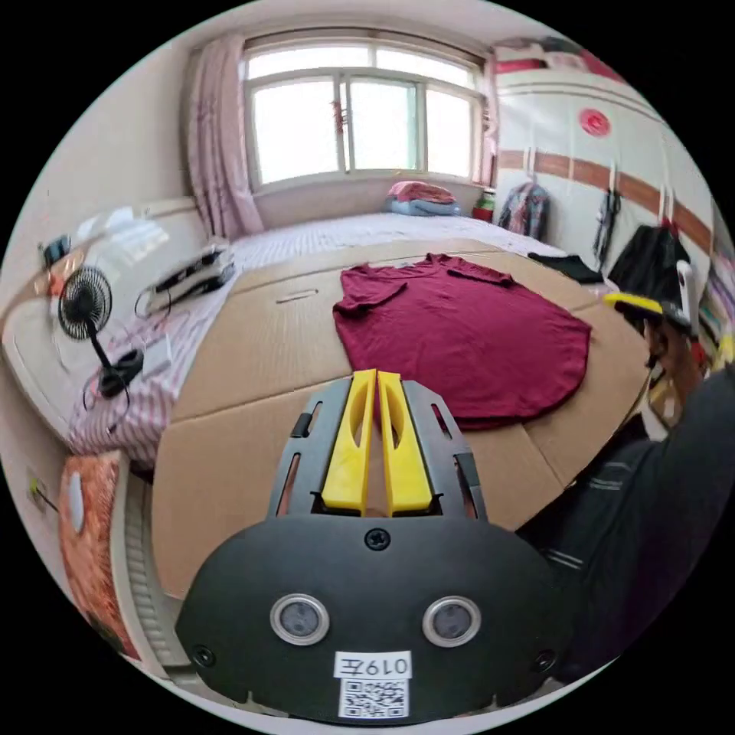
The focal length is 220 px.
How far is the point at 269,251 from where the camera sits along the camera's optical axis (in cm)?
133.8

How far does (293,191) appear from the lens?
2.02 meters

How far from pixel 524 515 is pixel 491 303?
20.44 inches

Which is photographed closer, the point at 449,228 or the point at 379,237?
the point at 379,237

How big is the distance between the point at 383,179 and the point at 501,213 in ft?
5.49

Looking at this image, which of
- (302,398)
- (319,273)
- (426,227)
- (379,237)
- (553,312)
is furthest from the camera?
(426,227)

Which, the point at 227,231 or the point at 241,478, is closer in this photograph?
the point at 241,478

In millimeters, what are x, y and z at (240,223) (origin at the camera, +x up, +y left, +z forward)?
(1787, 1596, 1961)

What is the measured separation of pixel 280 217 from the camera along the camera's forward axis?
217.1 cm

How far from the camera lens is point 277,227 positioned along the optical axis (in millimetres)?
2214

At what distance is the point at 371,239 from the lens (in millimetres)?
1308

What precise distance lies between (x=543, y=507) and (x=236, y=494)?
1.422ft

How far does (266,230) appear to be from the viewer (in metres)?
2.15

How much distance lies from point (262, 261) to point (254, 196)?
5.882ft

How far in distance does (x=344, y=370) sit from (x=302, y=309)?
11.94 inches

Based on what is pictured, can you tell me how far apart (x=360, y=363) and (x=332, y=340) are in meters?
0.12

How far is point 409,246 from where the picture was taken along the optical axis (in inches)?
40.42

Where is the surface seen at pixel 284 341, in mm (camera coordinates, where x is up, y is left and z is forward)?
(71, 207, 487)

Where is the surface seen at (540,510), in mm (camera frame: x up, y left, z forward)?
(-189, -230, 201)

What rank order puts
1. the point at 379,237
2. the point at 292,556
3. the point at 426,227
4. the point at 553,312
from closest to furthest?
the point at 292,556 < the point at 553,312 < the point at 379,237 < the point at 426,227

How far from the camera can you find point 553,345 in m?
0.40

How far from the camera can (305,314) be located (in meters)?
0.57

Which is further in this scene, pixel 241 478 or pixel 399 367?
pixel 399 367
